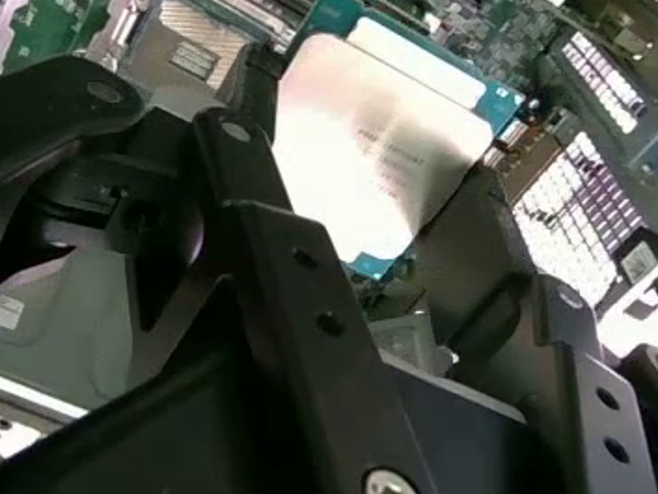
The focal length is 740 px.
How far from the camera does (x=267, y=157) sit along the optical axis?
0.367 feet

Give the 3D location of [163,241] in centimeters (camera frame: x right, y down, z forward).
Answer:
(-2.5, -0.1, 11.0)

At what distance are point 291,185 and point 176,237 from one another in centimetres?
4.5

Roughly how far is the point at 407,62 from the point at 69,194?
0.077 meters

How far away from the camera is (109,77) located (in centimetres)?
10.9

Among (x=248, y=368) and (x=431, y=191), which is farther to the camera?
(x=431, y=191)

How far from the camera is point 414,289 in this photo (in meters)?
0.406

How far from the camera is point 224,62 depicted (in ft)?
1.147

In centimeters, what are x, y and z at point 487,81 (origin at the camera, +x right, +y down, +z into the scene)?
(3.3, -3.5, 15.4)

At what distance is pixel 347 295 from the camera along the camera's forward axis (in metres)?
0.089

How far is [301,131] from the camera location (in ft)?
0.485

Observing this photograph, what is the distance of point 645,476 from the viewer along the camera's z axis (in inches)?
3.48

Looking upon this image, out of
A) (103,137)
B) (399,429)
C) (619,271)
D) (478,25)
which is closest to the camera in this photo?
(399,429)

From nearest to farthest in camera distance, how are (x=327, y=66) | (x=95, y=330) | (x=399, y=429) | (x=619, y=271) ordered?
(x=399, y=429), (x=327, y=66), (x=619, y=271), (x=95, y=330)

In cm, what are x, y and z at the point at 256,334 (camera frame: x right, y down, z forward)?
(-0.8, 0.9, 8.0)

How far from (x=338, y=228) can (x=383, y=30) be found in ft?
0.138

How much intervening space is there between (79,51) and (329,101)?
241 millimetres

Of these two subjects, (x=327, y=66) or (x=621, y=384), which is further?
(x=327, y=66)

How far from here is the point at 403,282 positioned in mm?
409

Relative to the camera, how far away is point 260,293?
0.269ft

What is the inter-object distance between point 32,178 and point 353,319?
0.146 ft

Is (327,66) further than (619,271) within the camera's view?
No

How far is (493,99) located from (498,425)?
0.270ft
